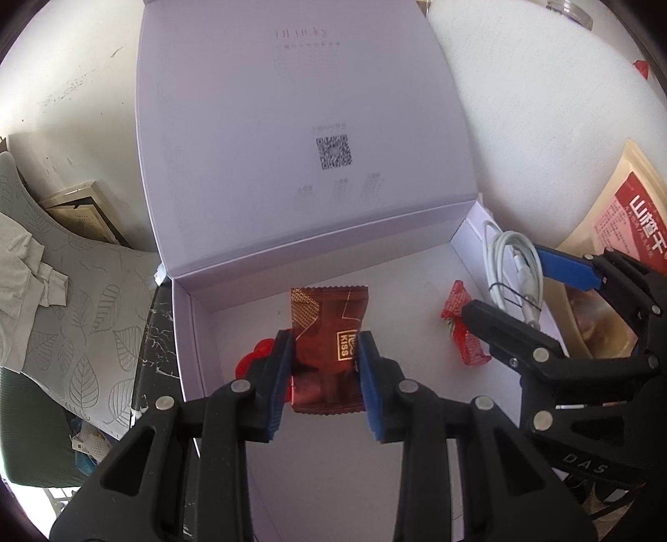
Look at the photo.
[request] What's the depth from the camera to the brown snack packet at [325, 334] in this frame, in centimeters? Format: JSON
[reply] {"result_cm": 11.9}
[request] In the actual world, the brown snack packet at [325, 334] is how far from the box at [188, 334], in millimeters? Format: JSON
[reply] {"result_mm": 78}
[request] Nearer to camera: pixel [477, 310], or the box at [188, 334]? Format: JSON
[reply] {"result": "pixel [477, 310]"}
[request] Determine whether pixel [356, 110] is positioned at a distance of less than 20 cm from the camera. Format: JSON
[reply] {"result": true}
